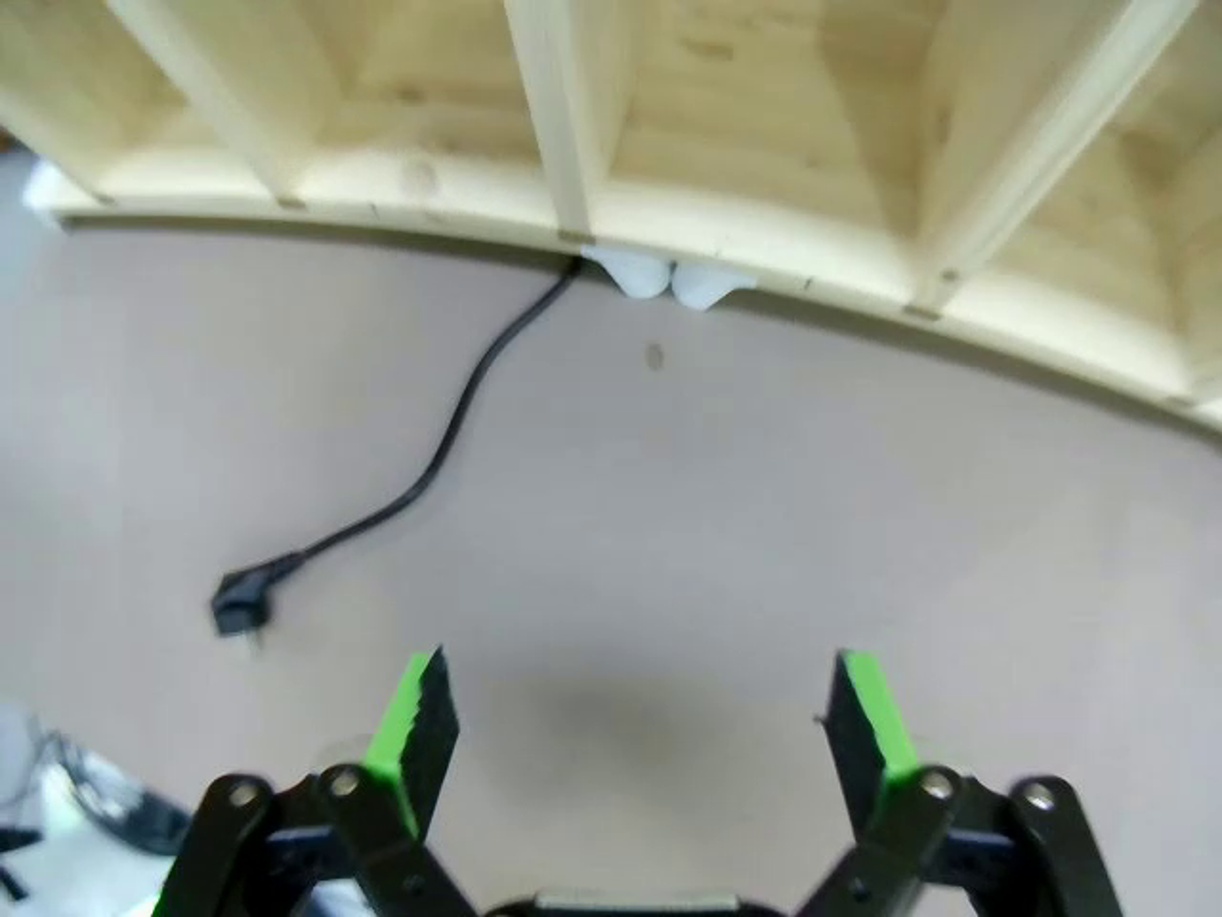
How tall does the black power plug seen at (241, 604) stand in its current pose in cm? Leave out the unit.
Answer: 3.4
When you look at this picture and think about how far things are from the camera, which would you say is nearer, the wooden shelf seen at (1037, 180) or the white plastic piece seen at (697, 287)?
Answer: wooden shelf
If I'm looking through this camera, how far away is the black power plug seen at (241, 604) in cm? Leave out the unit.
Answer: 35.7
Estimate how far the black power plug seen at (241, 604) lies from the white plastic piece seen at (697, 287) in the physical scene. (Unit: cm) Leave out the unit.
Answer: 32.5
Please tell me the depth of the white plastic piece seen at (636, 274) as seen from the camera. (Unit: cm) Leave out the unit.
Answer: 39.5
